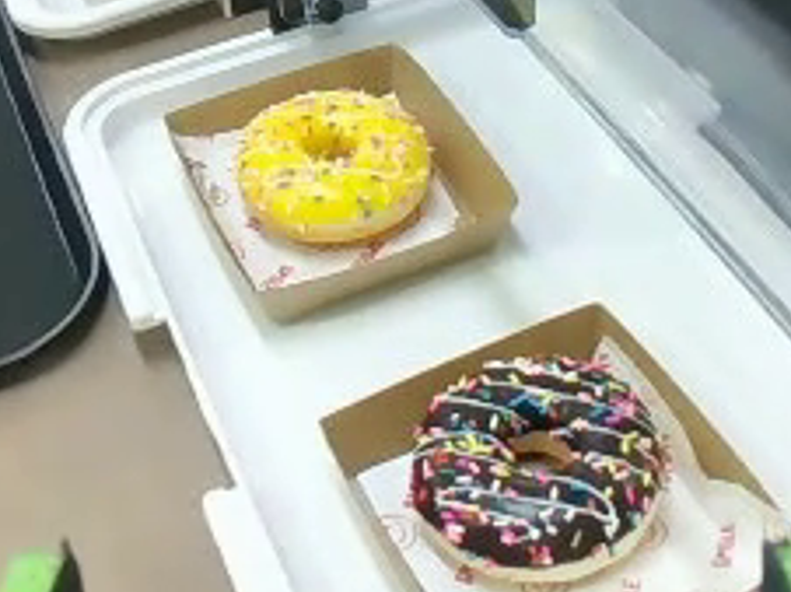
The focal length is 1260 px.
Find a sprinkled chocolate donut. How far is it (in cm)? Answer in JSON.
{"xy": [537, 471], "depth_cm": 44.4}
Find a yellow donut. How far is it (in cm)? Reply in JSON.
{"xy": [337, 169], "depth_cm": 58.1}
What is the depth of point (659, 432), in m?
0.465
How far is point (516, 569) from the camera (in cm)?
42.8
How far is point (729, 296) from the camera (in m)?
0.548
